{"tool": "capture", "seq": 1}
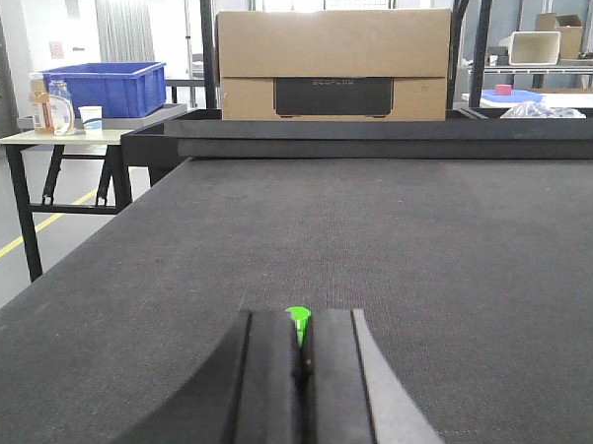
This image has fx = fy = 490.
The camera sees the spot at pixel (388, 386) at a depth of 0.09 metres.
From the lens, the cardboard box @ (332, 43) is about 0.92 metres away.
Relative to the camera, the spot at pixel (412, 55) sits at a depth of 0.92 metres.
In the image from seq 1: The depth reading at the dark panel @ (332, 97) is 0.94 metres.
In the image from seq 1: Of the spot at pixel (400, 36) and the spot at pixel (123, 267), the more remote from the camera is the spot at pixel (400, 36).
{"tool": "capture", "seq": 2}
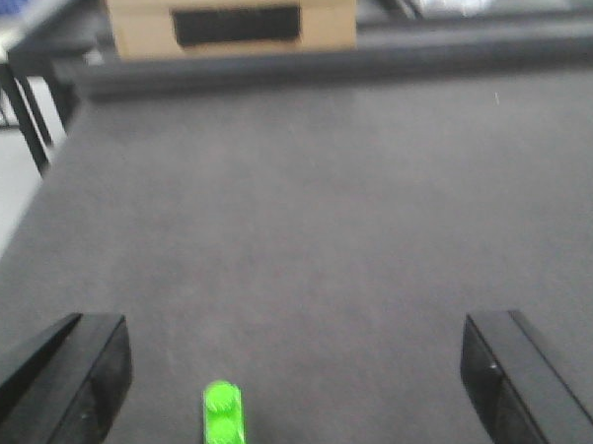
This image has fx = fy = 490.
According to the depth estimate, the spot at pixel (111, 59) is 0.99 metres from the camera.
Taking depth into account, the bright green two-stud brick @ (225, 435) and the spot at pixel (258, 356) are 0.11 metres apart.
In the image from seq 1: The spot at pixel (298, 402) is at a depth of 0.08 metres.
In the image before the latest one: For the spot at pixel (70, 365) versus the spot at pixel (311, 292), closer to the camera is the spot at pixel (70, 365).
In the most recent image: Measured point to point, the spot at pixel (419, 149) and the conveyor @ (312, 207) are 0.24 metres apart.
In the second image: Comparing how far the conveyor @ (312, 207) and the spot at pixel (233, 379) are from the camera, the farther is the conveyor @ (312, 207).
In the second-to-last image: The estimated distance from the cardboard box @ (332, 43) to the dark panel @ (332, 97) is 0.10 metres.
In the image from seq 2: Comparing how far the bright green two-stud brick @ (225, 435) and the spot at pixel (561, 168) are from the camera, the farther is the spot at pixel (561, 168).
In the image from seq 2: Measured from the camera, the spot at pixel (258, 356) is 0.51 metres away.
